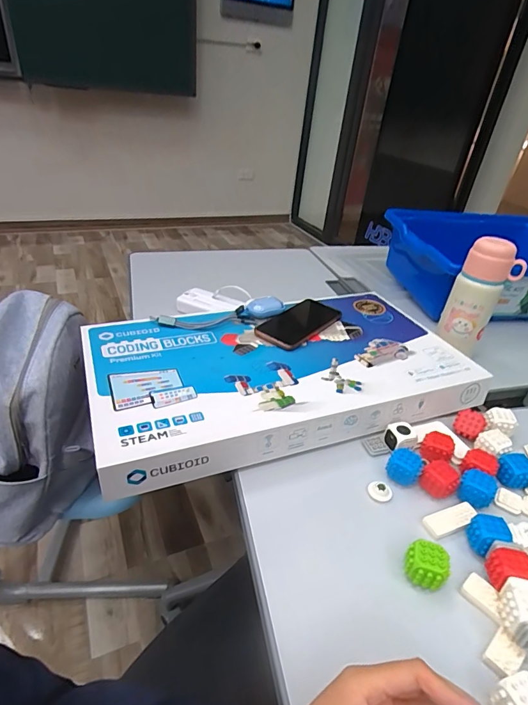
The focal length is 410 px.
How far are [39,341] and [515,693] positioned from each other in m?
0.655

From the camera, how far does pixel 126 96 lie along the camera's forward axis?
2270 millimetres

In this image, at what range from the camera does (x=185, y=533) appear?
124.1 cm

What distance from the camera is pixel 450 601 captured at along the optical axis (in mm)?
383

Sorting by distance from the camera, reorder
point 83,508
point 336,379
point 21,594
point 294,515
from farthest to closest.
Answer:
point 21,594 → point 83,508 → point 336,379 → point 294,515

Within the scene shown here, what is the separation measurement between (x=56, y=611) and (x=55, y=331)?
0.686m

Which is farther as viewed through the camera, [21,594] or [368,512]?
[21,594]

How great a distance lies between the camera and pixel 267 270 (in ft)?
3.786

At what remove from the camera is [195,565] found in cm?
102.5

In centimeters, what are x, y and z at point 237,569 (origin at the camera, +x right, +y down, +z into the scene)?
(-3.8, 31.0, 56.8)

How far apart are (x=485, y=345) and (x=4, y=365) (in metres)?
0.821

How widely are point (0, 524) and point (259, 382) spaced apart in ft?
1.554

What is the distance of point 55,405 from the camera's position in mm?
588

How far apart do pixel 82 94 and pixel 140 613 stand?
7.596 ft

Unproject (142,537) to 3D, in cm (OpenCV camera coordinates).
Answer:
(-32.6, 49.4, 106.0)

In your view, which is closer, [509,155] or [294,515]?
[294,515]

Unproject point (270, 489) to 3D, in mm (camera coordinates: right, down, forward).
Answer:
(7, 161, 472)

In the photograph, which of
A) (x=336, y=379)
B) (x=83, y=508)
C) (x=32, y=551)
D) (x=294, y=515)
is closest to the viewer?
(x=294, y=515)

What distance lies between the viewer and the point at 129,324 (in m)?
0.636

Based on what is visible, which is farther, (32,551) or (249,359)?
(32,551)

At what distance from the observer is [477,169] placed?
2.048 m

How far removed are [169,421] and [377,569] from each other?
0.273 m

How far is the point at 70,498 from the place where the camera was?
0.713 m
